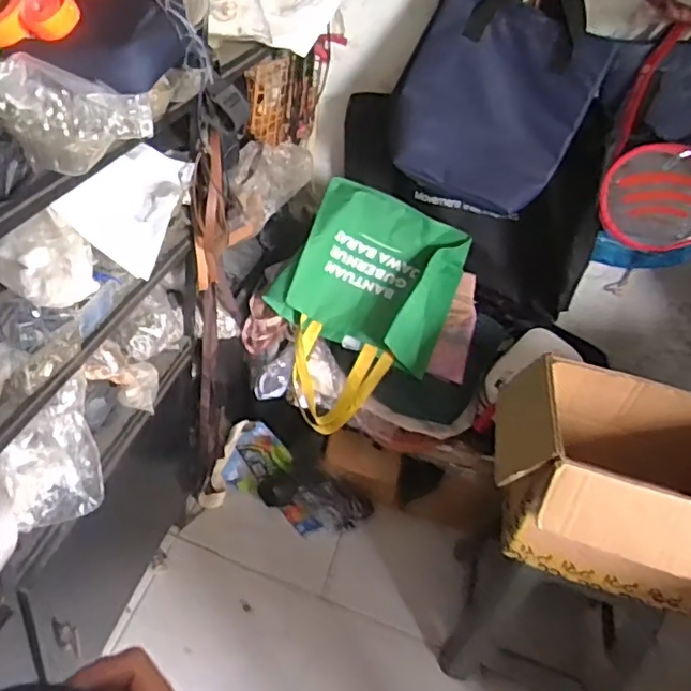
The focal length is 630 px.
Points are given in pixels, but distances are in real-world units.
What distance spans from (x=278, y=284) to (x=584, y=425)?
0.72 meters

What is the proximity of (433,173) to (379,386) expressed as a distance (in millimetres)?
512

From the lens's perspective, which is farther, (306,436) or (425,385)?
(306,436)

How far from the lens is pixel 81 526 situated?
1.48 metres

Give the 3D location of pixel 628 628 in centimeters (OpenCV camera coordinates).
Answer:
(67.0, 67.8, 172.2)

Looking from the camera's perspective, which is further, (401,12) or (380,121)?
(380,121)

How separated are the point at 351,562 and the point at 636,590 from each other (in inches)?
27.73

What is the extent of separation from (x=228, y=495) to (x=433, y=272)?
82.8 cm

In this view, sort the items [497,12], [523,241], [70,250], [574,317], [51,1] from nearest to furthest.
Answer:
[51,1], [70,250], [497,12], [523,241], [574,317]

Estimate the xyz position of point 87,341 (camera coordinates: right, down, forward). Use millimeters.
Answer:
(-362, -7, 837)

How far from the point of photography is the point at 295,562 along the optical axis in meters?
1.68

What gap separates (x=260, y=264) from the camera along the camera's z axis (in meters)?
1.47

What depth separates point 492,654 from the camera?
1.52m

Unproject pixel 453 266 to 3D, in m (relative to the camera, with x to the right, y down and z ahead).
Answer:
(0.243, -0.195, 1.522)

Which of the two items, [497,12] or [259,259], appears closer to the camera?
[497,12]

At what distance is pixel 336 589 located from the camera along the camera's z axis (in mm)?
1699

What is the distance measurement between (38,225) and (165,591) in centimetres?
109.5

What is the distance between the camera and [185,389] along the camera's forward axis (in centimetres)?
138.8

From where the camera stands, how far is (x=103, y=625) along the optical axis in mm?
1475

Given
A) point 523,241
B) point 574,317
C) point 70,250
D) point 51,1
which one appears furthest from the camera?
point 574,317

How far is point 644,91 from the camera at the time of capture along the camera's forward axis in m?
1.19

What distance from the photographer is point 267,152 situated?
1131 mm

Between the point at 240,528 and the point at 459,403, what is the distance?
664 mm
